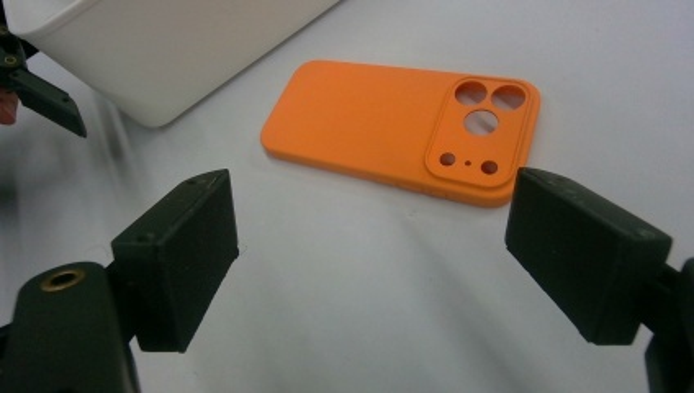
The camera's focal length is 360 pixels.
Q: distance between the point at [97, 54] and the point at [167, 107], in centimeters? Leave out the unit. 5.4
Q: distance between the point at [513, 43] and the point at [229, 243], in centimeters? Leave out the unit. 21.1
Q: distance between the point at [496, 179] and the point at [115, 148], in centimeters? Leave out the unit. 27.5
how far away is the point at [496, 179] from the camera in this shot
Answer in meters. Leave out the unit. 0.169
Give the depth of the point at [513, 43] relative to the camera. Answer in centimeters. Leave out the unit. 21.9
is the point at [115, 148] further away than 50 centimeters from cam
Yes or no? No.
